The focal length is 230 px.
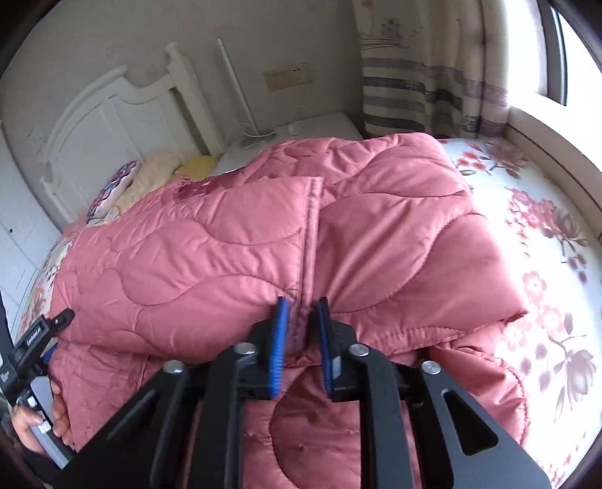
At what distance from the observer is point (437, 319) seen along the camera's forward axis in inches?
3.59

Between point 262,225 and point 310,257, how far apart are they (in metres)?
0.038

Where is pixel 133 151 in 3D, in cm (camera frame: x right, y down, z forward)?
(-85.0, -48.8, 86.6)

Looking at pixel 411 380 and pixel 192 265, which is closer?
pixel 411 380

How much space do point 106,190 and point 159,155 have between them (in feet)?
1.026

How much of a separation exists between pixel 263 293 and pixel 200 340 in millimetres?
44

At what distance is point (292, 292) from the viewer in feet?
0.389

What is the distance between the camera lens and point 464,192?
0.413 ft

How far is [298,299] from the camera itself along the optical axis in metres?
0.117

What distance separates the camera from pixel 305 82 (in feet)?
2.487

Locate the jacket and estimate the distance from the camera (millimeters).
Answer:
(211, 263), 133 millimeters

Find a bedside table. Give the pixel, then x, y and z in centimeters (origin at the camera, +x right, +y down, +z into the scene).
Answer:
(301, 131), at (-0.4, -42.6, 77.5)

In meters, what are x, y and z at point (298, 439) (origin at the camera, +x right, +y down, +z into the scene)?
(-0.002, 0.093, 0.084)

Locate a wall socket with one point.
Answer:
(287, 76)

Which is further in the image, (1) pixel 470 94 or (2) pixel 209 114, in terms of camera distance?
(2) pixel 209 114

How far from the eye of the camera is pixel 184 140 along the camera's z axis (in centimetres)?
87.3

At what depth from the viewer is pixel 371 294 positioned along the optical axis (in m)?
0.111

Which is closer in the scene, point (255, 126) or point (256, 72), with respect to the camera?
point (256, 72)

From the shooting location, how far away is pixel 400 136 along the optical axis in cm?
18.2

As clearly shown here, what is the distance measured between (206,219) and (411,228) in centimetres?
13.8
